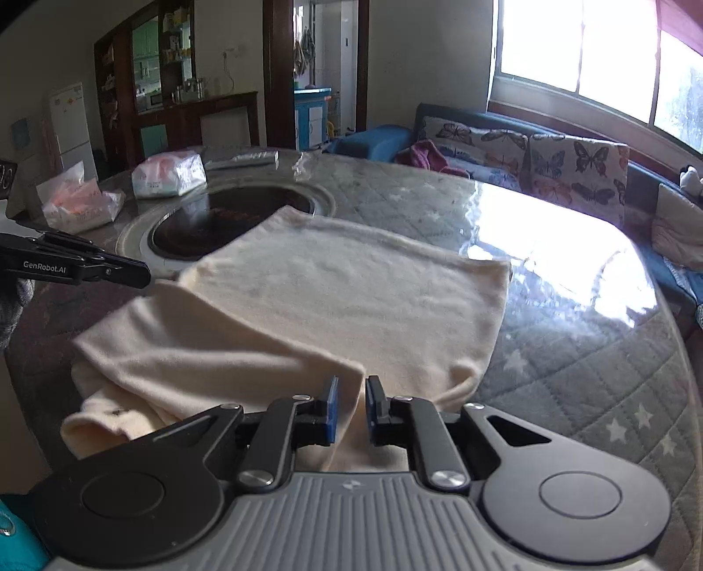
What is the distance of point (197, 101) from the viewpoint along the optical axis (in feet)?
6.12

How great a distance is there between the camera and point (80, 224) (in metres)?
0.40

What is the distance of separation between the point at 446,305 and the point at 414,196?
0.891 ft

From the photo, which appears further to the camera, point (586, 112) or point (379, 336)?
point (586, 112)

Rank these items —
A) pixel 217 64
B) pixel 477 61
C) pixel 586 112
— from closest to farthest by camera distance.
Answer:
pixel 477 61
pixel 586 112
pixel 217 64

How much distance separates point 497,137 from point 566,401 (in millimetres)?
1755

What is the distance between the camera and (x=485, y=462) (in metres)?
0.07

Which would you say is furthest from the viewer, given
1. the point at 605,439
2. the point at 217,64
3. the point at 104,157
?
the point at 104,157

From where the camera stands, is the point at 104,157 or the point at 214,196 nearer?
the point at 214,196

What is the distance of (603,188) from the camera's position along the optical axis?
1299 millimetres

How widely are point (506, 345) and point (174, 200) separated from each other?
21.07 inches

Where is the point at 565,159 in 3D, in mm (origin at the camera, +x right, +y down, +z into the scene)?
(1152, -783, 1352)

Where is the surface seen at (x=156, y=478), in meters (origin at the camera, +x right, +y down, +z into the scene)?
(-0.039, 0.034, 0.049)

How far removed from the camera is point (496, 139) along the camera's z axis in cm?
149.6

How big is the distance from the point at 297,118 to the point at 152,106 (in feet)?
8.46

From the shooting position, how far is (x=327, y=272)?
0.982 feet

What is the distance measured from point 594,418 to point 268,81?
8.949 feet

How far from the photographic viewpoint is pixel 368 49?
64.90 inches

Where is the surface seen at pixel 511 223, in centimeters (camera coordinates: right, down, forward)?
(22.9, -11.7, 42.0)

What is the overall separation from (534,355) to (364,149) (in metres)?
1.28

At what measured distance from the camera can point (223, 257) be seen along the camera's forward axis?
319 millimetres

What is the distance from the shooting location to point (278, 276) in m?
0.29
